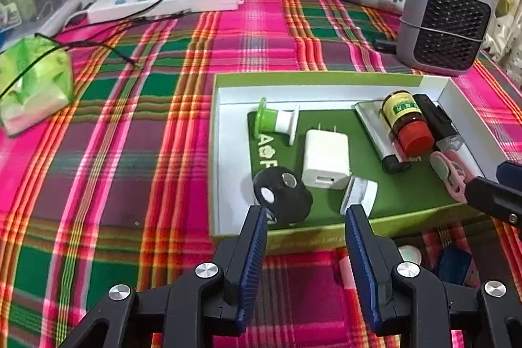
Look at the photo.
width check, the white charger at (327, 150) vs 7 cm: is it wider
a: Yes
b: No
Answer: b
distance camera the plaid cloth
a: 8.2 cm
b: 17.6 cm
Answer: b
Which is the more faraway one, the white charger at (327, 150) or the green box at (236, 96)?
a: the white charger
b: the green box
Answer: b
